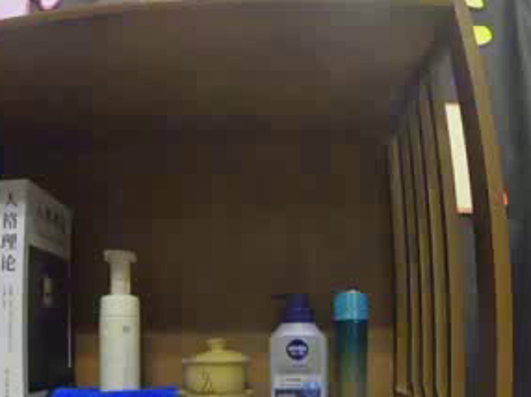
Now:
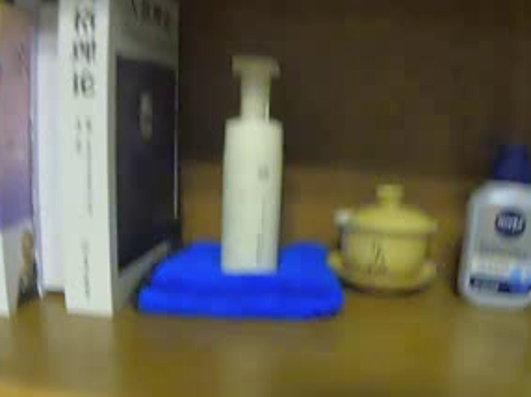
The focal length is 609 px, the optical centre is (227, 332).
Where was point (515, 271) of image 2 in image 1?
[306, 383]
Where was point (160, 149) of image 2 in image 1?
[58, 312]
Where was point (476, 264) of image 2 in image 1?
[278, 380]
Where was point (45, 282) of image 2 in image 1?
out of view
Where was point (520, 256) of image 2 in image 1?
[309, 372]
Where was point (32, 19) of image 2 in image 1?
out of view
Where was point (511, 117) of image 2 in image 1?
[303, 277]
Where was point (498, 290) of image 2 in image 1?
out of view
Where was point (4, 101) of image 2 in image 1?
out of view
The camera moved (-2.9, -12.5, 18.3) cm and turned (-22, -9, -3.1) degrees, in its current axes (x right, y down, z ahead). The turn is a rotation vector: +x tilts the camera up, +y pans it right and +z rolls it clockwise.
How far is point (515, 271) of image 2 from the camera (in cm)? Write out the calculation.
Same point in image 1: (306, 383)
Lens distortion: too large to triangulate
Depth by eye ≈ 42.1 cm
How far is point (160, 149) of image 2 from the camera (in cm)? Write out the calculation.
Same point in image 1: (58, 312)
Lens distortion: too large to triangulate
Depth by eye ≈ 46.3 cm
